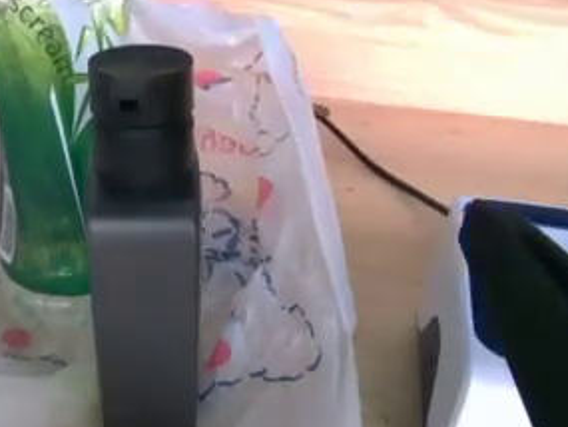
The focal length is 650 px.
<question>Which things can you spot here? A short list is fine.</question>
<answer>Green bottle, dark grey bottle, printed plastic bag, dark cable, white object with blue edge</answer>
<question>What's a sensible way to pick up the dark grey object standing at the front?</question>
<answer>Grip its sides, keep it upright</answer>
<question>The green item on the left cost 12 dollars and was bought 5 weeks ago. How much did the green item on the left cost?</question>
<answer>It cost 12 dollars.</answer>
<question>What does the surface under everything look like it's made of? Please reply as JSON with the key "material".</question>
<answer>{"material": "wood"}</answer>
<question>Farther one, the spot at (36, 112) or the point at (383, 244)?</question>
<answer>the point at (383, 244)</answer>
